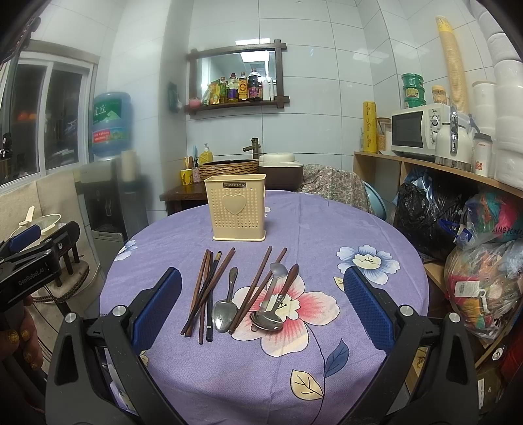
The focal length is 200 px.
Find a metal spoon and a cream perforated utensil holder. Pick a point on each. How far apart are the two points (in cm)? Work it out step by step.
Metal spoon: pixel (225, 312), depth: about 26.1 cm
Cream perforated utensil holder: pixel (235, 207), depth: about 46.9 cm
Gap across the image: about 15.4 cm
Depth gap = 46.9 - 26.1 = 20.8 cm
Straight-line distance = sqrt(gap across the image^2 + depth gap^2) = sqrt(15.4^2 + 20.8^2) = 25.9 cm
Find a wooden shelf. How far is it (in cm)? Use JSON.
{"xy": [426, 164], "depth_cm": 59.4}
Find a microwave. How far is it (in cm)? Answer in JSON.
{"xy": [418, 129], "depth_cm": 69.8}
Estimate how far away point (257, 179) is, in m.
0.441
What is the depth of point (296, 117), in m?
1.336
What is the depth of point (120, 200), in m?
0.907
